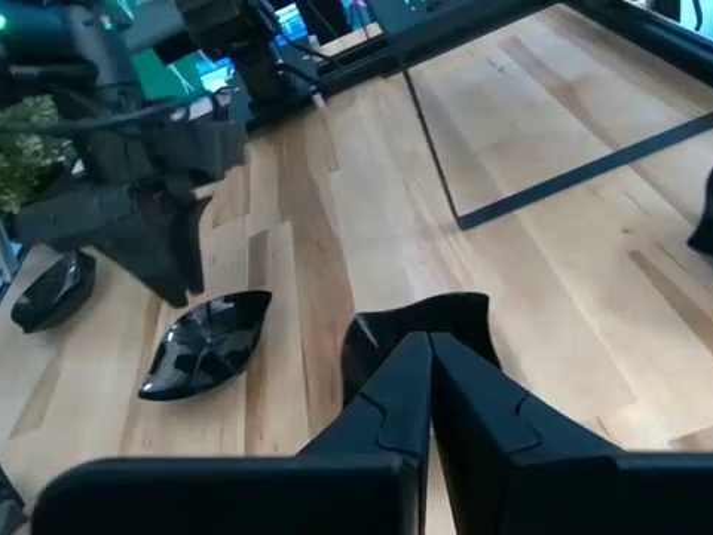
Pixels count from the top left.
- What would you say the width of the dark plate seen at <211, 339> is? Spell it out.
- Ninety millimetres
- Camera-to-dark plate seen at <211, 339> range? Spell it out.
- Three hundred forty-three millimetres
